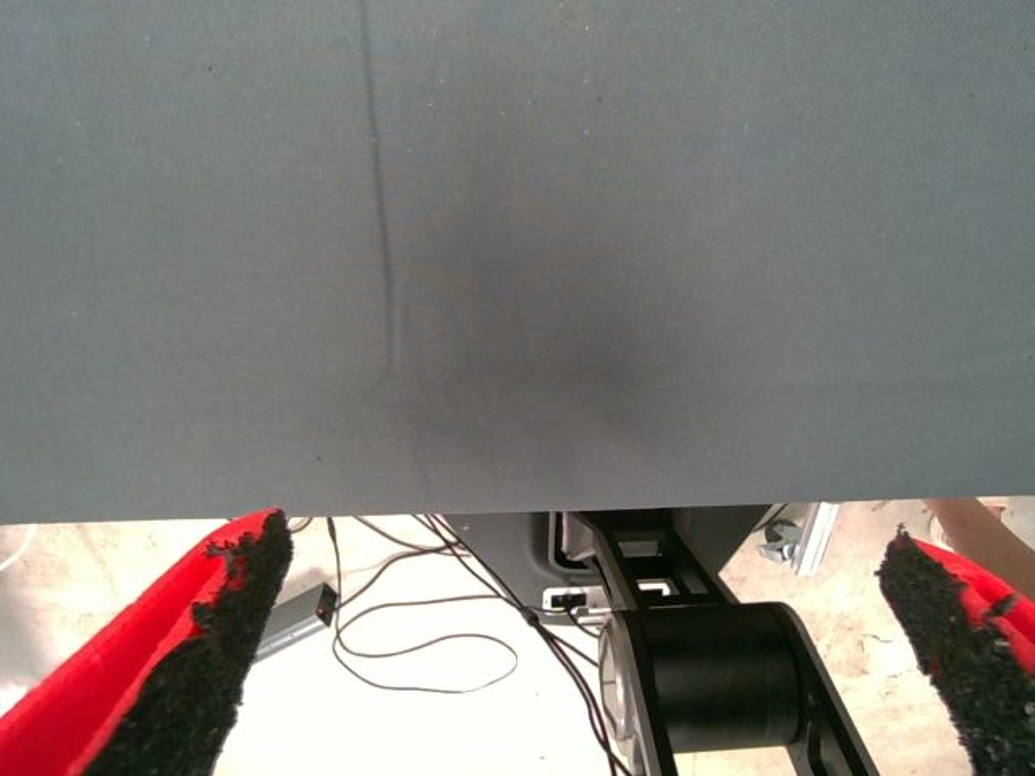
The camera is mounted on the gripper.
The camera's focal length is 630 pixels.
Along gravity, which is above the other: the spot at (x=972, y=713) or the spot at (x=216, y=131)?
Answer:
The spot at (x=972, y=713).
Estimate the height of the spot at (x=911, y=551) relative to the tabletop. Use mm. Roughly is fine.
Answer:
Around 164 mm.
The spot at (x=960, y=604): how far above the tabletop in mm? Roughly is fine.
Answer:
Around 174 mm.
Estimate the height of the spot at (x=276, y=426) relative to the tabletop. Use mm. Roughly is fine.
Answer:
Around 0 mm.
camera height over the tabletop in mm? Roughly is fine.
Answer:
Around 229 mm.
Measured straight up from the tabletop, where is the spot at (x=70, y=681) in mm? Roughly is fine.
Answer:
Around 183 mm.
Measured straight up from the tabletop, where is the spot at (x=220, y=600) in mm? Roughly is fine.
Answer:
Around 171 mm.
